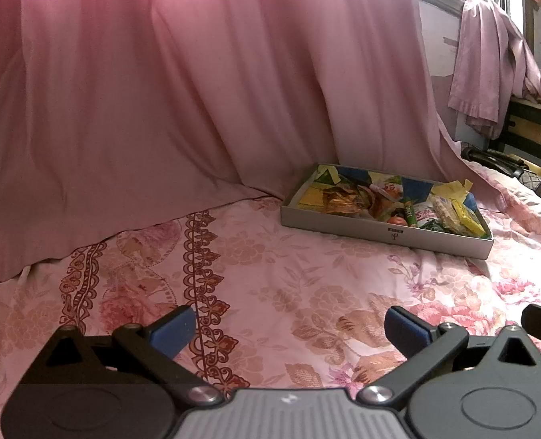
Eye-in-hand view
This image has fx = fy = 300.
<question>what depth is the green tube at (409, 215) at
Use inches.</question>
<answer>~18.2 in</answer>
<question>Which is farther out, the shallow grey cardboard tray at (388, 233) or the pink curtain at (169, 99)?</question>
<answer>the pink curtain</answer>
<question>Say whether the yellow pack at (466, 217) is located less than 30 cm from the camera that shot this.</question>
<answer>no</answer>
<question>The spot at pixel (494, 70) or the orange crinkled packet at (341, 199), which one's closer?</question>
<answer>the orange crinkled packet at (341, 199)</answer>
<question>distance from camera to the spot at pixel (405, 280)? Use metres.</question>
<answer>~0.358 m</answer>
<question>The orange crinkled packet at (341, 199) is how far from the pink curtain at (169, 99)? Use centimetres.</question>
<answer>~37.0 cm</answer>
